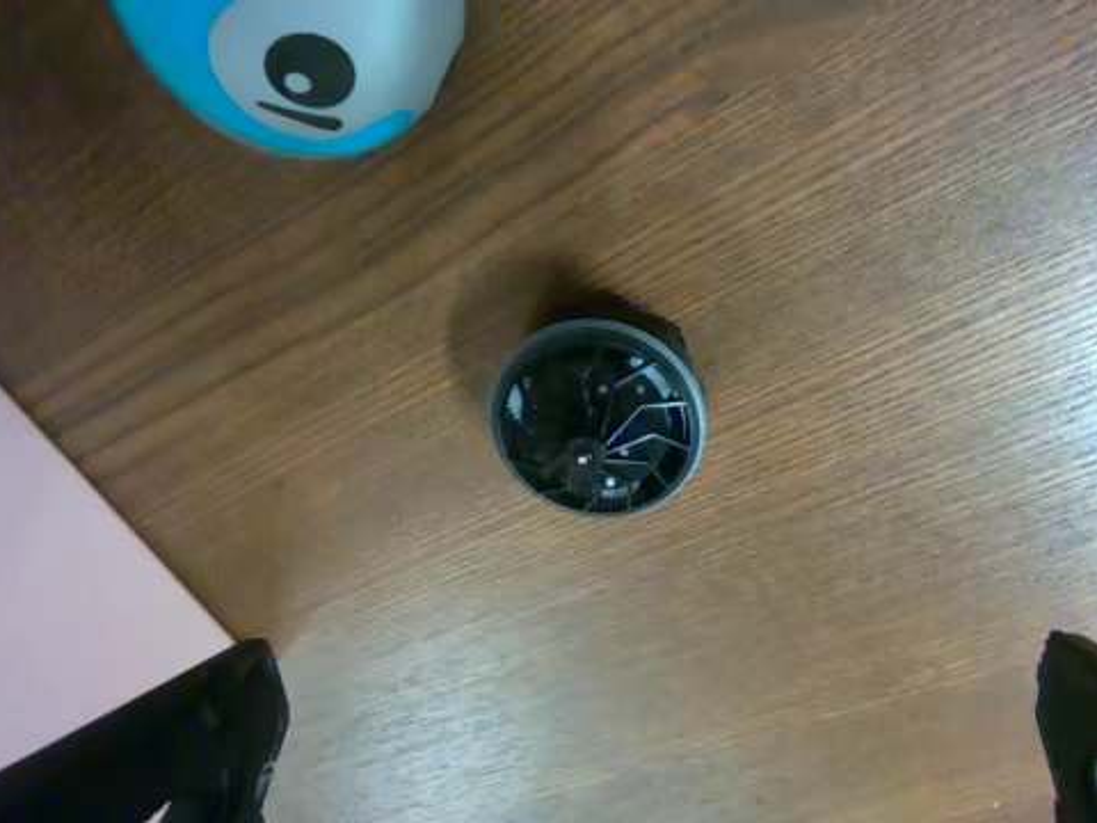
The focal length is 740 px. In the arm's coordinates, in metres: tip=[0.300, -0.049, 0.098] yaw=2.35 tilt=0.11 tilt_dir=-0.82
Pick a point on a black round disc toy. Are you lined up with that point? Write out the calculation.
Black round disc toy: pixel (597, 410)
Going straight down, the gripper lands at: (682, 407)
Error right in the picture ≈ -0.020 m
Error up in the picture ≈ -0.002 m
Picture right, in the arm's axes = (cos(yaw), sin(yaw)) = (cos(2.35), sin(2.35)) = (-0.703, 0.711)
Picture up, in the arm's axes = (-sin(yaw), cos(yaw)) = (-0.711, -0.703)
Move = error right · picture right + error up · picture up = -0.020 · (-0.703, 0.711) + (-0.002) · (-0.711, -0.703) = (0.015, -0.013) m
Target = tip + move = (0.300, -0.049) + (0.015, -0.013) = (0.315, -0.062) m
Length of the move = √(0.015² + (-0.013)²) = 0.01985 m
Lined up (within 0.02 m)? 0.01985 < 0.02, so yes
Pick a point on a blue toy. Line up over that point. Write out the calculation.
Blue toy: pixel (309, 76)
Going straight down, the gripper lands at: (682, 407)
Error right in the picture ≈ -0.061 m
Error up in the picture ≈ 0.070 m
Picture right, in the arm's axes = (cos(yaw), sin(yaw)) = (cos(2.35), sin(2.35)) = (-0.703, 0.711)
Picture up, in the arm's axes = (-sin(yaw), cos(yaw)) = (-0.711, -0.703)
Move = error right · picture right + error up · picture up = -0.061 · (-0.703, 0.711) + 0.070 · (-0.711, -0.703) = (-0.007, -0.093) m
Target = tip + move = (0.300, -0.049) + (-0.007, -0.093) = (0.293, -0.142) m
Length of the move = √((-0.007)² + (-0.093)²) = 0.093 m
Lined up to begin with (within 0.02 m)? 0.093 ≥ 0.02, so no
